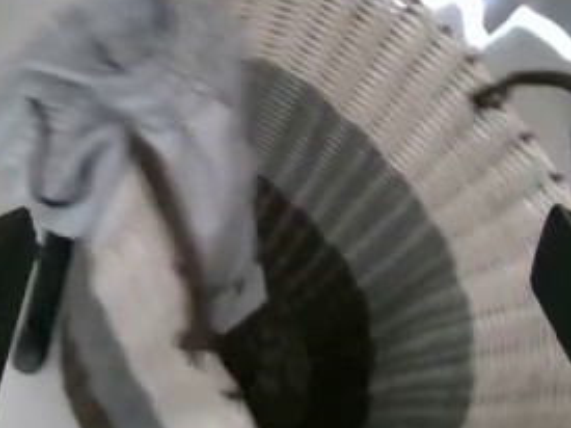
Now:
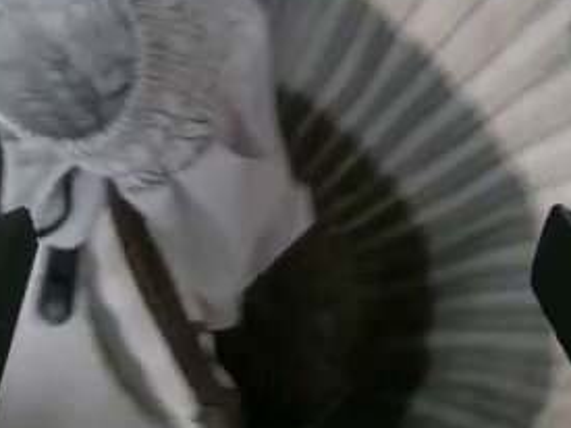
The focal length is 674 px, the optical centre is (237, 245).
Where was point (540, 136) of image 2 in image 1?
[452, 191]
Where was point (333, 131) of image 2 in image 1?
[287, 209]
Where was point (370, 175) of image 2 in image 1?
[318, 247]
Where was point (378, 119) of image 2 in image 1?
[325, 195]
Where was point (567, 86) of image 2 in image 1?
[468, 148]
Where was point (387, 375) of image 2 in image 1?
out of view
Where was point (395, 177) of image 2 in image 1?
[339, 247]
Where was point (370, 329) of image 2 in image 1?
[319, 392]
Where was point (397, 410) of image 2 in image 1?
out of view
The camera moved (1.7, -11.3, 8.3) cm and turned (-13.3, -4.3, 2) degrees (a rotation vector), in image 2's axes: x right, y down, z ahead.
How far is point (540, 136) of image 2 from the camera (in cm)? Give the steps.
Same point in image 1: (452, 191)
Lens distortion: small
Without the rotation = (452, 191) rotated by (13.3, 4.3, -2) degrees = (517, 14)
Parallax in y = 14 - 136 = -122 px
Pixels from centre = 14 - 245 = -231 px
Depth = (focal length · move down - pixels from centre · move ahead) / parallax = (674 · (-11.3) - (-231) · 8.3) / (-122) = (-7616.2 - (-1917.3)) / (-122) = -5698.9 / (-122) = 46.7 cm
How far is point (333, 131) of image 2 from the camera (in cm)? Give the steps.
Same point in image 1: (287, 209)
Lens distortion: small
Without the rotation = (287, 209) rotated by (13.3, 4.3, -2) degrees = (337, 43)
Parallax in y = 43 - 131 = -88 px
Pixels from centre = 43 - 245 = -202 px
Depth = (focal length · move down - pixels from centre · move ahead) / parallax = (674 · (-11.3) - (-202) · 8.3) / (-88) = (-7616.2 - (-1676.6)) / (-88) = -5939.6 / (-88) = 67.5 cm
